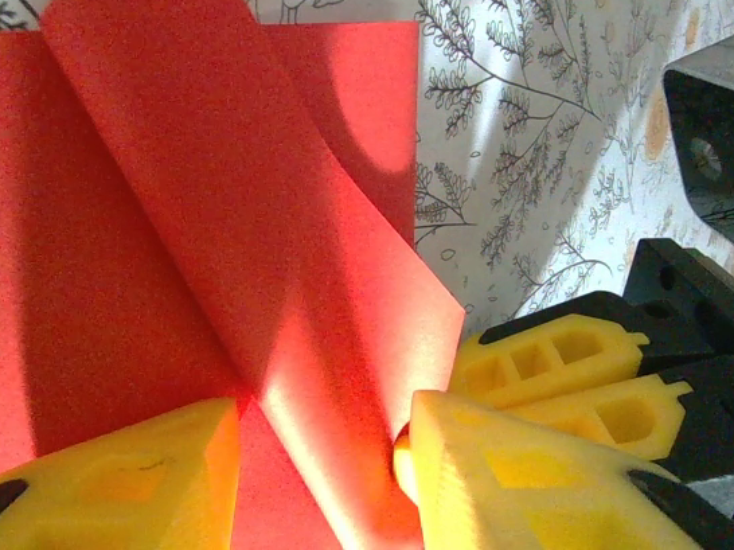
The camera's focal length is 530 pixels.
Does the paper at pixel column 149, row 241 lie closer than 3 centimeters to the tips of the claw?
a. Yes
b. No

b

